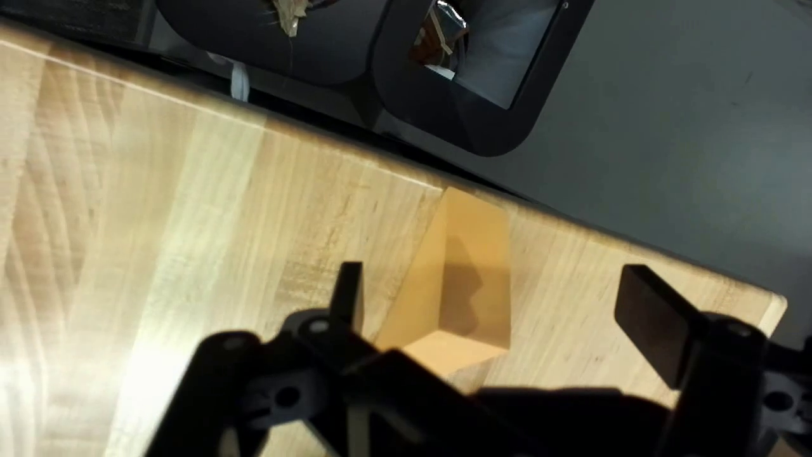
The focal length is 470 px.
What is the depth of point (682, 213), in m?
1.50
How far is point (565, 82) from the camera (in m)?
1.27
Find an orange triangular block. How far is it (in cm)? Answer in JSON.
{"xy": [446, 324], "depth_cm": 19.1}
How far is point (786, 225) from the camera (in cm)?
164.6
